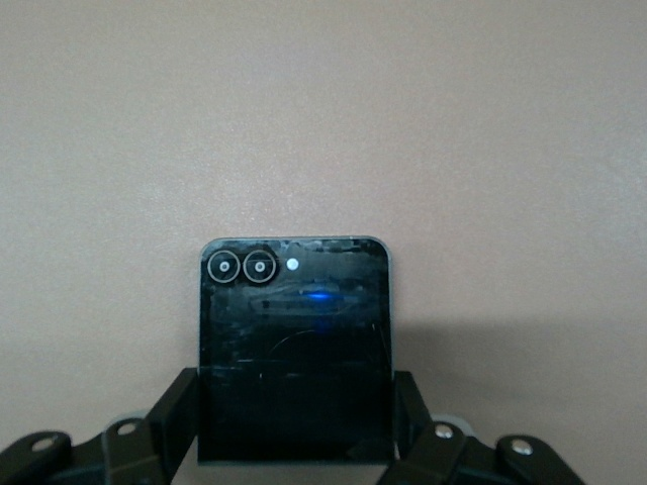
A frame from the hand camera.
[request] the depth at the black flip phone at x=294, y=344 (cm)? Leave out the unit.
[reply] 14.5
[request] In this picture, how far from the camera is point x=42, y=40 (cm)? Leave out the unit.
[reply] 17.4
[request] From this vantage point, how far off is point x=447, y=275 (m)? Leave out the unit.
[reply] 0.161
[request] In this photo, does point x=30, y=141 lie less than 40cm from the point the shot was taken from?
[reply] yes
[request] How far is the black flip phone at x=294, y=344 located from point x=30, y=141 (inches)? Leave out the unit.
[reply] 5.7
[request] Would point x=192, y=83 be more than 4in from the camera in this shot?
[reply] yes
